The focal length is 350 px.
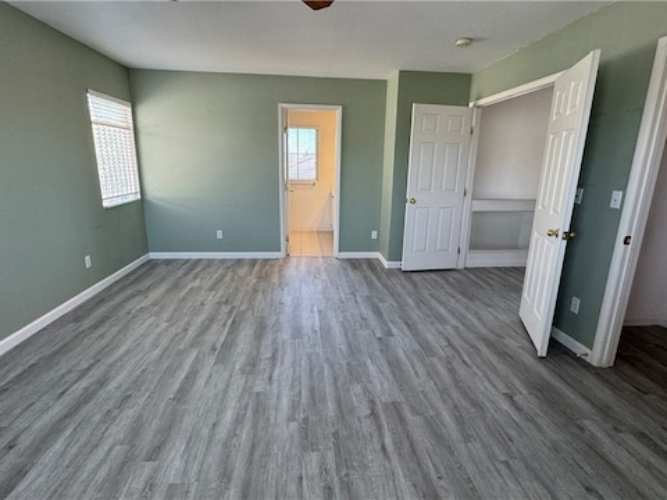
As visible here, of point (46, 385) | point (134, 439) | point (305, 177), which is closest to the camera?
point (134, 439)

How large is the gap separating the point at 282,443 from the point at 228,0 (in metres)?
2.79

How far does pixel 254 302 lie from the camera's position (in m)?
3.62

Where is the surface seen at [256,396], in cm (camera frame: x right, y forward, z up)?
(-47, 217, -90)

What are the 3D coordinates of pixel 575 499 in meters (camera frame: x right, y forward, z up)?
(1.04, 1.51, -1.07)

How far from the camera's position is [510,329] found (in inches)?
121

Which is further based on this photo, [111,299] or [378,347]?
[111,299]

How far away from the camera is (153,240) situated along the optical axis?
4.99 metres

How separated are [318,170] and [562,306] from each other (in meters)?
5.02

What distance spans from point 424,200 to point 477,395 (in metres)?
2.76

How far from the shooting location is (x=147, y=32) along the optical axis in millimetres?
3086

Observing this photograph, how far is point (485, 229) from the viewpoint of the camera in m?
4.98

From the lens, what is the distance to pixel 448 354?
2.67 m

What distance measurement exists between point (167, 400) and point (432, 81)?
14.2ft

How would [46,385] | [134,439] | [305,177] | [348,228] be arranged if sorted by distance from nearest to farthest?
[134,439] → [46,385] → [348,228] → [305,177]

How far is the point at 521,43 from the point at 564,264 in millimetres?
2034

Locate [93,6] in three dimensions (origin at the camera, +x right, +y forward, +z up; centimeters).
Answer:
(-173, 258, 176)

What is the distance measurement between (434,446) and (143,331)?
7.96 ft

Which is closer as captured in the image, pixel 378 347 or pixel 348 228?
pixel 378 347

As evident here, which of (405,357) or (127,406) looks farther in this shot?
(405,357)

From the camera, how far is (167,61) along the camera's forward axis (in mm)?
4061

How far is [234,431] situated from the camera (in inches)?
74.2

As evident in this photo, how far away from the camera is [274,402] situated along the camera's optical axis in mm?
2122
